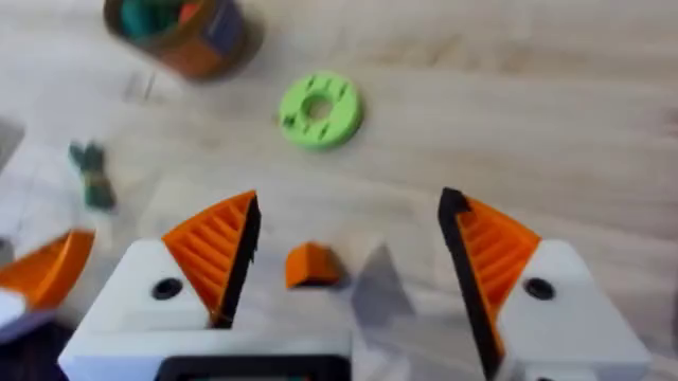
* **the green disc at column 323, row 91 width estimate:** 8.9 centimetres
